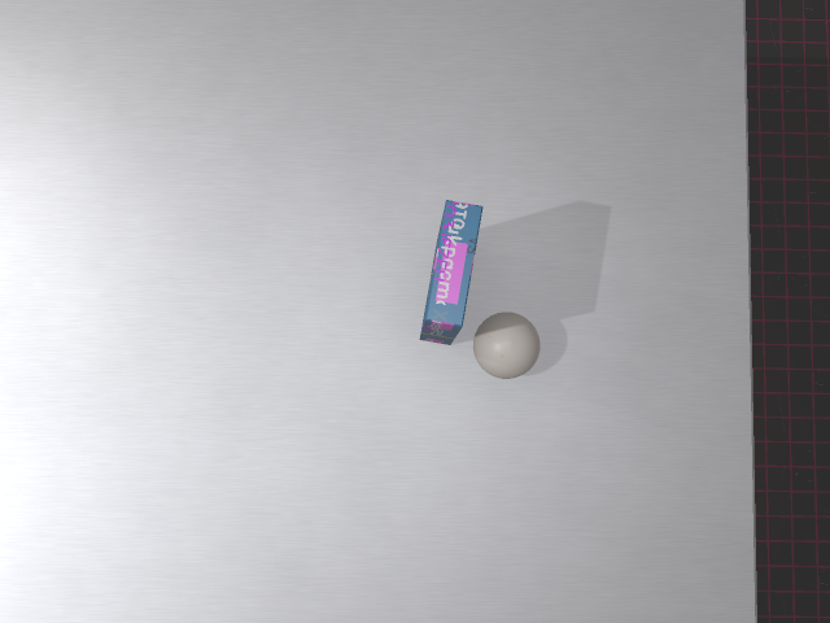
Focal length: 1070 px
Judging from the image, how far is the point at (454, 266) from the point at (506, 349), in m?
0.09
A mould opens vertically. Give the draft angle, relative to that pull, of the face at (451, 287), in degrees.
90
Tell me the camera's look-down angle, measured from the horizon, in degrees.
84
